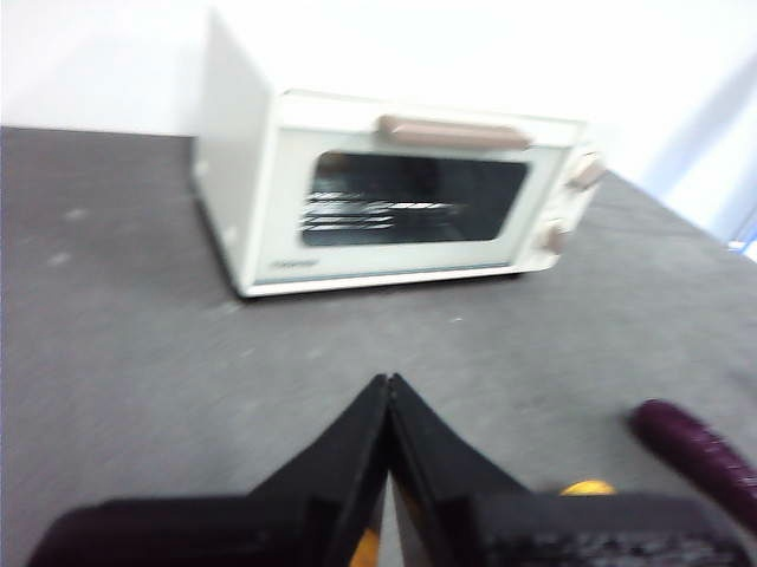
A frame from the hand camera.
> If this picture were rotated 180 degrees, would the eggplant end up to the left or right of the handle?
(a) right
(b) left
b
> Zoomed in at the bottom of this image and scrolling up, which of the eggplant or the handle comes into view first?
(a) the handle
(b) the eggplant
b
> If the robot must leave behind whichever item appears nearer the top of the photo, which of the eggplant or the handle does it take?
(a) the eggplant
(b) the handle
a
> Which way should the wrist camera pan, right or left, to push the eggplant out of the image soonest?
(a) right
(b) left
b
